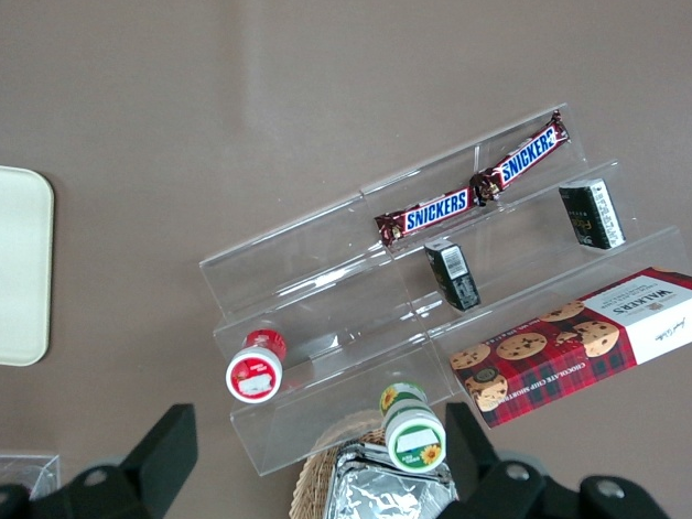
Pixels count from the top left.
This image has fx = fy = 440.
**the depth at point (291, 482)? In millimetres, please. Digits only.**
620

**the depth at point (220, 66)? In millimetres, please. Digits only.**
543

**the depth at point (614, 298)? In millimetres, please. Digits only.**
407

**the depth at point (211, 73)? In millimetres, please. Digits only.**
544

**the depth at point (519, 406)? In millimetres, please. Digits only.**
365

